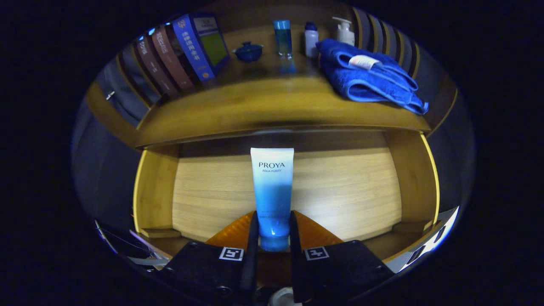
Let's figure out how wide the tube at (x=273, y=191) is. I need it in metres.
0.030
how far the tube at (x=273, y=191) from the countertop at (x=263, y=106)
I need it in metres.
0.110
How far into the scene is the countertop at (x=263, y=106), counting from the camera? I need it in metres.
0.154
